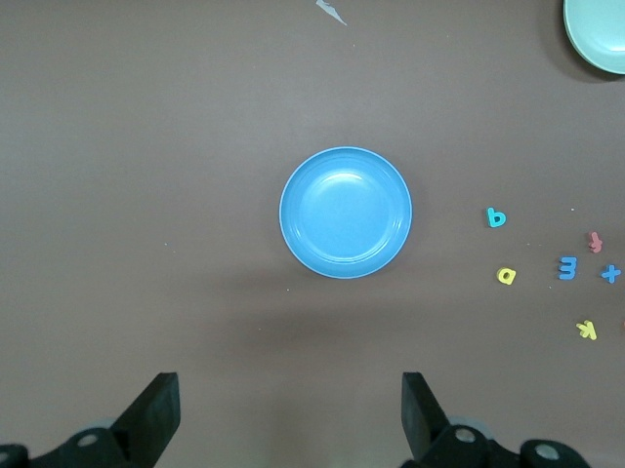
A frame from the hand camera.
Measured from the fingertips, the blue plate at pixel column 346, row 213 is 17.0 inches away.
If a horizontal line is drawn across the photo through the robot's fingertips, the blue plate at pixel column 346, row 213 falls above it.
